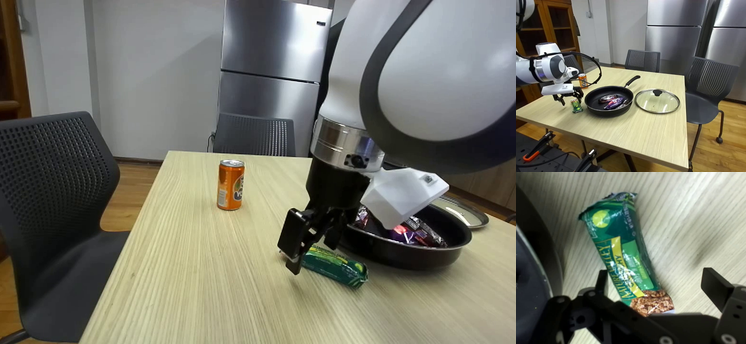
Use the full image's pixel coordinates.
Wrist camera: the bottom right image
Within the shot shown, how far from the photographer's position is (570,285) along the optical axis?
0.20m

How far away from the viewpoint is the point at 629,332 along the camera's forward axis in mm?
79

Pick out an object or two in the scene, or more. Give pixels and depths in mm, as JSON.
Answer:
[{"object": "green granola bar", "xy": [621, 250], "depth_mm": 145}]

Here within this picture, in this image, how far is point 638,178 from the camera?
0.15 metres

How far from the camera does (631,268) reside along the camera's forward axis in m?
0.15

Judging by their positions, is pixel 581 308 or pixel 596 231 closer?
pixel 581 308

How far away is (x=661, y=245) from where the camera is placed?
0.17 meters

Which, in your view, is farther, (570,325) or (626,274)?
(626,274)

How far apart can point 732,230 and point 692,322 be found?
11.1 centimetres

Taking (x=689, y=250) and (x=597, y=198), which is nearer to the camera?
(x=597, y=198)

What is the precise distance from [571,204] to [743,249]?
16.8cm

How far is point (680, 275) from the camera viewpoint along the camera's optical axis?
190mm

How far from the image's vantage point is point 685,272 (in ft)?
0.62

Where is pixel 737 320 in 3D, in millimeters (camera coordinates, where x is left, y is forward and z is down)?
(-51, 87, 30)

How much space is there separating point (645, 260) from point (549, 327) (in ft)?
0.33

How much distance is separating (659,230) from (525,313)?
19.0 cm

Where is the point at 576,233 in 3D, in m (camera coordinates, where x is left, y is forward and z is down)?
(0.054, 0.171, -0.025)

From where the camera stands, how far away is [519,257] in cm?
17.8
